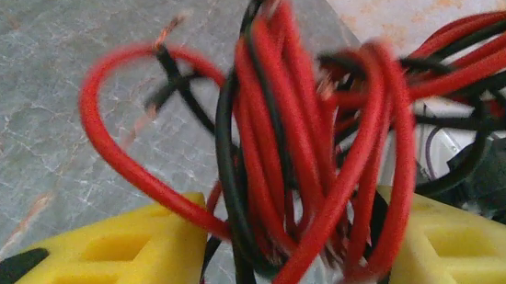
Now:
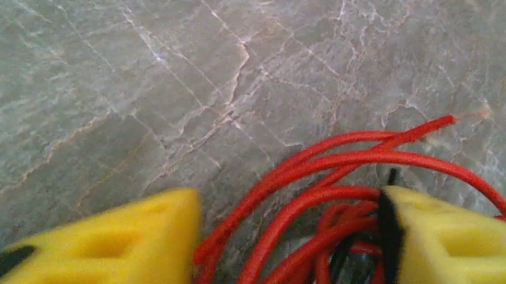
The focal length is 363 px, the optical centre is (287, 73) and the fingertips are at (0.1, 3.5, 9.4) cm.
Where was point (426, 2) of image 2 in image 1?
[52, 44]
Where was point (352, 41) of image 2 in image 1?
out of view
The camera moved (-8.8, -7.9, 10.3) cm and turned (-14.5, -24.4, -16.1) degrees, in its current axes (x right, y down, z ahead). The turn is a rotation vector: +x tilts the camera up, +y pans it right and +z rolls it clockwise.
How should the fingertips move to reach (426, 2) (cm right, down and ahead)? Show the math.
In image 1: (52, 44)
Lens distortion: small
Corrected for the turn = (52, 44) rotated by (14.5, 24.4, 16.1) degrees = (250, -80)
Shift in x = 250 - 426 = -176 px
Pixels from centre = 250 - 287 = -37 px
Depth = (focal length * move right - pixels from centre * move ahead) / shift = (363 * (-8.8) - (-37) * 10.3) / (-176) = (-3194.4 - (-381.1)) / (-176) = -2813.3 / (-176) = 16.0 cm
Right of the camera = (x - centre x) * depth / focal length = (426 - 287) * 16.0 / 363 = 6.1 cm
Down from the camera = (y - centre y) * depth / focal length = (2 - 73) * 16.0 / 363 = -3.1 cm
Offset = (right, down, depth) - fingertips = (6.1, -3.1, 16.0) - (0.1, 3.5, 9.4) = (6.0, -6.6, 6.6) cm
Is that point where the fingertips would close? no
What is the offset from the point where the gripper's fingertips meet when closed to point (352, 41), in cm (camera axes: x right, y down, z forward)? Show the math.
In image 1: out of view, so can't triangulate
Depth by eye ~ 13.3 cm
Right of the camera = (x - centre x) * depth / focal length = (352 - 287) * 13.3 / 363 = 2.4 cm
Down from the camera = (y - centre y) * depth / focal length = (41 - 73) * 13.3 / 363 = -1.2 cm
Offset = (right, down, depth) - fingertips = (2.4, -1.2, 13.3) - (0.1, 3.5, 9.4) = (2.3, -4.7, 3.9) cm
Is that point where the fingertips would close? no
